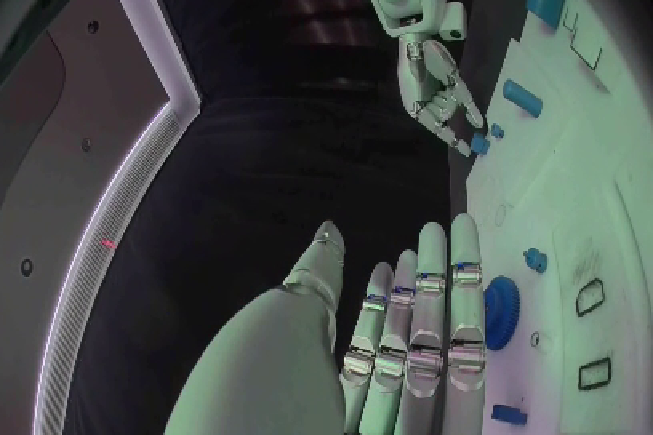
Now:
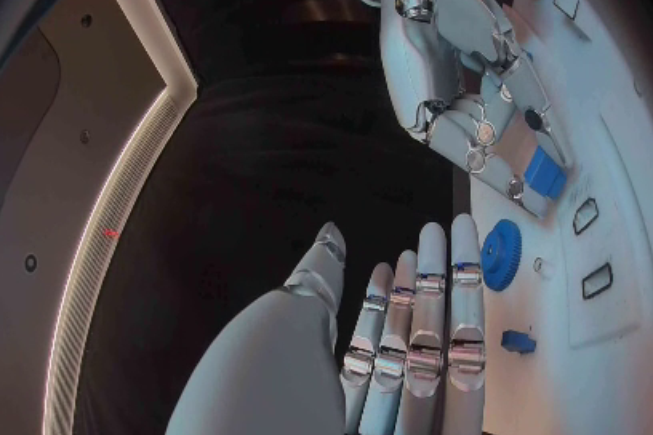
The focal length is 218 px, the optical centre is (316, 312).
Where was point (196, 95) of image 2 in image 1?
[198, 110]
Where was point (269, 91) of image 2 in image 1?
[271, 112]
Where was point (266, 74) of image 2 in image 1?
[269, 94]
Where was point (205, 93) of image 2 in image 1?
[208, 109]
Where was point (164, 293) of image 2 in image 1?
[157, 310]
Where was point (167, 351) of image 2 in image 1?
[158, 369]
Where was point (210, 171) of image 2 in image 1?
[208, 190]
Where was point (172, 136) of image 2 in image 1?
[173, 150]
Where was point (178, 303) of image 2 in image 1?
[171, 322]
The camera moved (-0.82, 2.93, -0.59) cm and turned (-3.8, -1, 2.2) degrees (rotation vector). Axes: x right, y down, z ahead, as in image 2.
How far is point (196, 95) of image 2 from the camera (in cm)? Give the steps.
Same point in image 1: (198, 110)
Lens distortion: too large to triangulate
Depth by eye ≈ 102.0 cm
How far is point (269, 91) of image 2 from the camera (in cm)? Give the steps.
Same point in image 1: (271, 112)
Lens distortion: too large to triangulate
Depth by eye ≈ 82.7 cm
